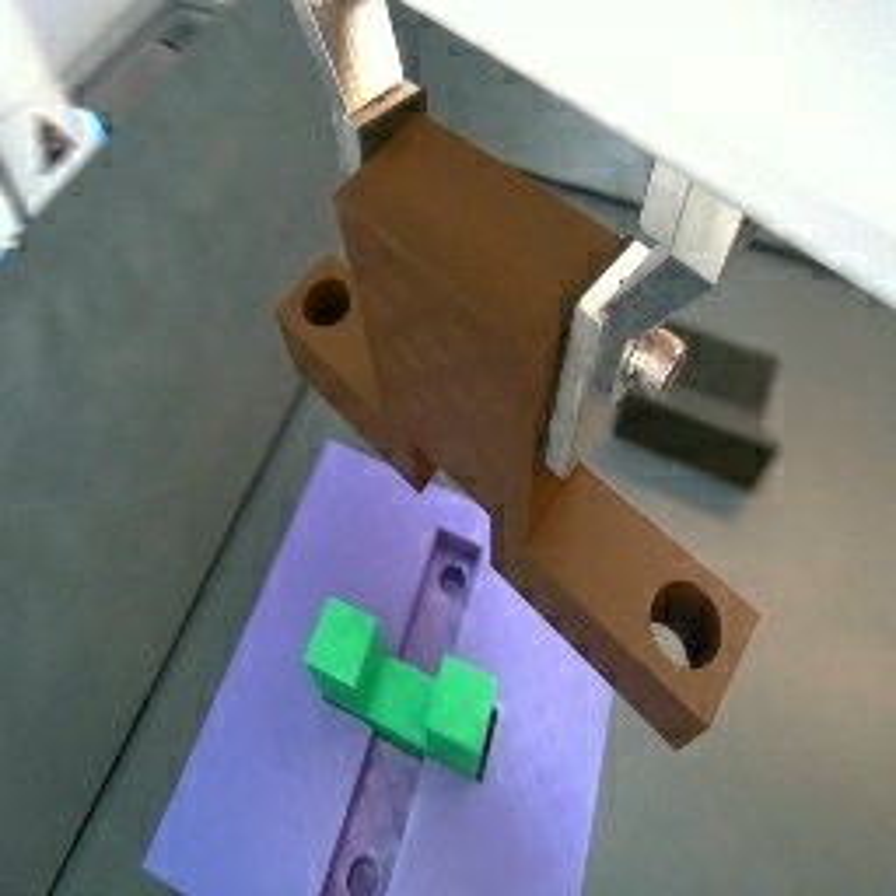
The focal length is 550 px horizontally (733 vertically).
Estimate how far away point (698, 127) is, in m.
0.066
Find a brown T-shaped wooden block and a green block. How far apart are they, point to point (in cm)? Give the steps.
Brown T-shaped wooden block: pixel (442, 334), depth ≈ 14.0 cm
Green block: pixel (460, 722), depth ≈ 27.9 cm
Difference across the image ≈ 12.7 cm
Depth difference = 27.9 − 14.0 = 13.9 cm
Total distance = √(difference across the image² + depth difference²) = √(12.7² + 13.9²) = 18.8 cm
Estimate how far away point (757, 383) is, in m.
0.471
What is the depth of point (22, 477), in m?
0.346
